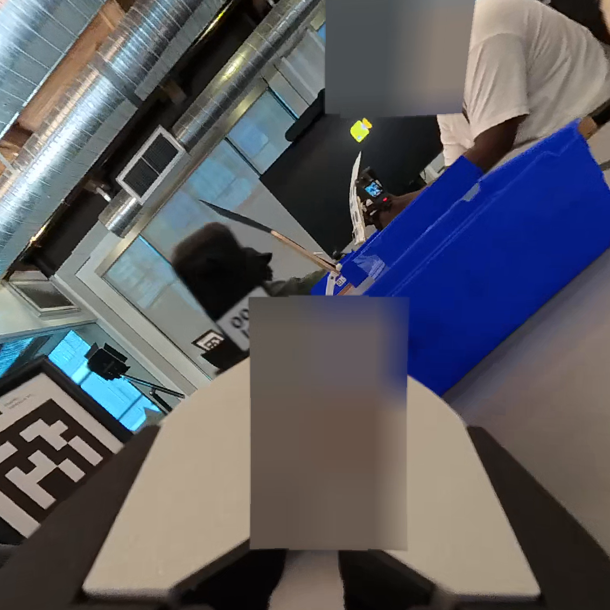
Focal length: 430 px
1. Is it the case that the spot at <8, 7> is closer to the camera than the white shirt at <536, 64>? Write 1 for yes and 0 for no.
0
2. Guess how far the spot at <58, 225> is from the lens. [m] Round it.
about 4.96 m
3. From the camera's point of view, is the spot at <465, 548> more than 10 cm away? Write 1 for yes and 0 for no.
0
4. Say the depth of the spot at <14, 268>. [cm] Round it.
about 468 cm
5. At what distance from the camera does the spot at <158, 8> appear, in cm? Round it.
about 324 cm
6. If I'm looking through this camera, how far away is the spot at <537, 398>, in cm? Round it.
about 28 cm
